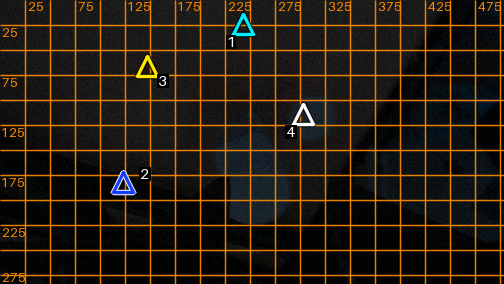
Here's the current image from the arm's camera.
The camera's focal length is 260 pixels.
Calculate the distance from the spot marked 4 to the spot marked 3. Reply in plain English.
The distance of the spot marked 4 from the spot marked 3 is about 12.1 cm.

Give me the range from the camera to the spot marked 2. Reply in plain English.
The camera sees the spot marked 2 at a depth of 21.4 cm.

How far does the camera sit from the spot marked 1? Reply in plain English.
The distance from the camera to the spot marked 1 comes out to 18.1 cm.

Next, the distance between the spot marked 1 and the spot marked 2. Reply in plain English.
In the real scene, the spot marked 1 and the spot marked 2 are separated by 16.0 cm, point to point.

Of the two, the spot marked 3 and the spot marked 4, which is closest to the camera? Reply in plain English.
Of the two, the spot marked 3 and the spot marked 4, the one nearest the camera is the spot marked 4.

